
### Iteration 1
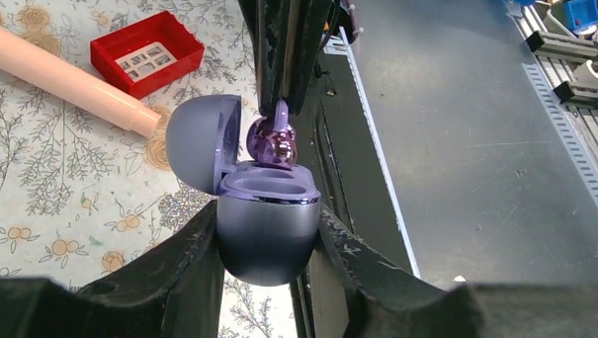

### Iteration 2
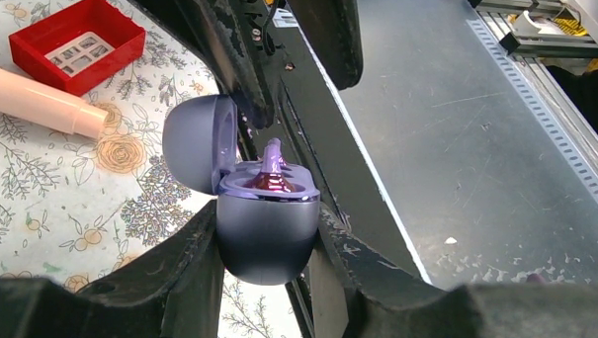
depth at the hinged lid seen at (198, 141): 0.10m
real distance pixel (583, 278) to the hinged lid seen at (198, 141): 0.55m
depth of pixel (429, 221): 0.45m
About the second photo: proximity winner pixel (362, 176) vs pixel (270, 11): pixel (362, 176)
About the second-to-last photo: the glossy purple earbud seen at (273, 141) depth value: 0.14m
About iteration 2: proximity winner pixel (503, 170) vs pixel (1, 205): pixel (1, 205)
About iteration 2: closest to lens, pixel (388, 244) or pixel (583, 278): pixel (388, 244)
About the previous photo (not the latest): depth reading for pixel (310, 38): 0.13m
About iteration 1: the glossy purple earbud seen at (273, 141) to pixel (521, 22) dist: 0.83m
